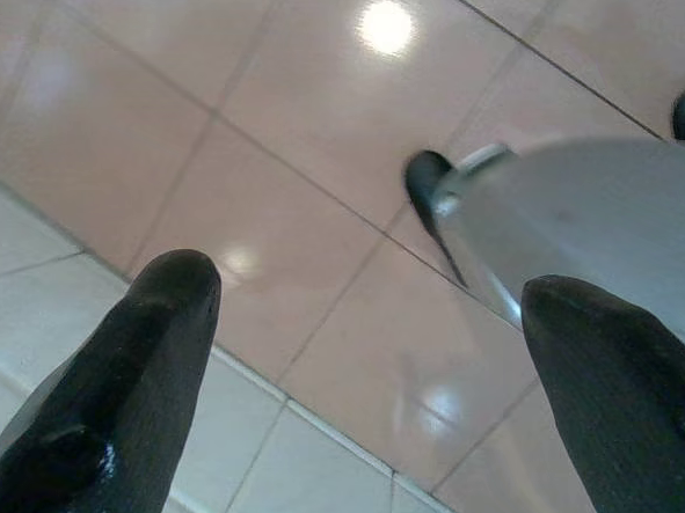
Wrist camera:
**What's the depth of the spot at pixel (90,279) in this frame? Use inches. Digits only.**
27.5

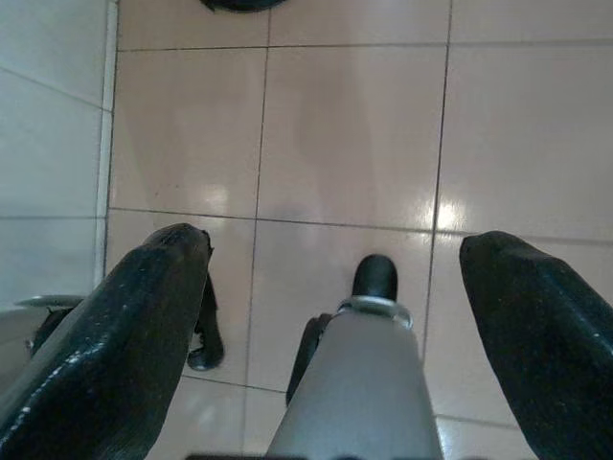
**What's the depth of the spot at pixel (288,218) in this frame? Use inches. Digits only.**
25.5

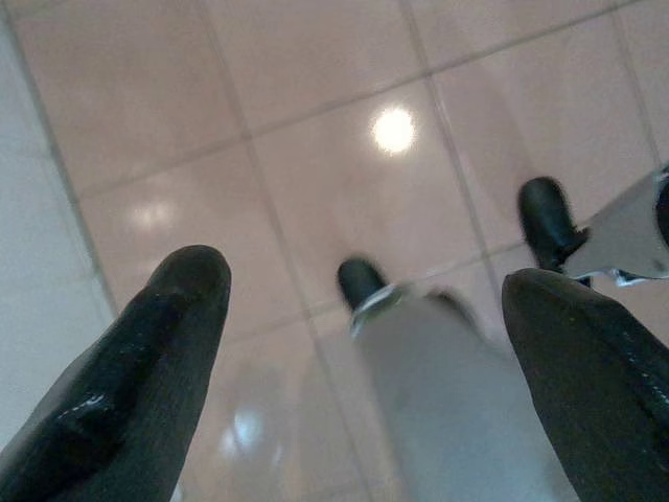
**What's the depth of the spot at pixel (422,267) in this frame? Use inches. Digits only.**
26.8

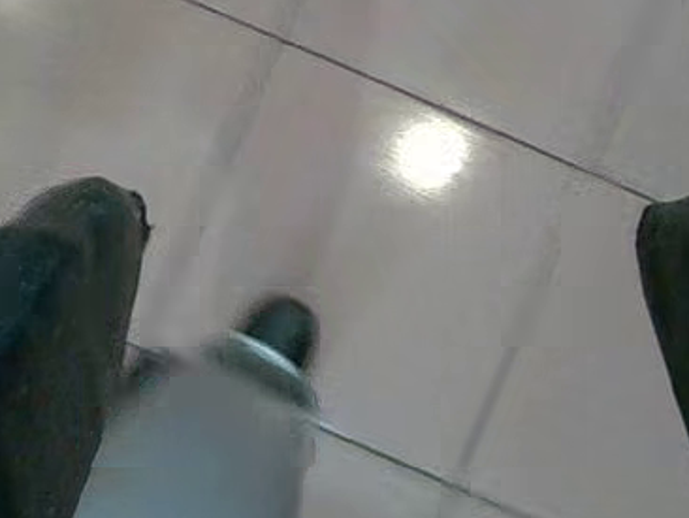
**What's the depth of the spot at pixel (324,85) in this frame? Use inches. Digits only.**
25.9

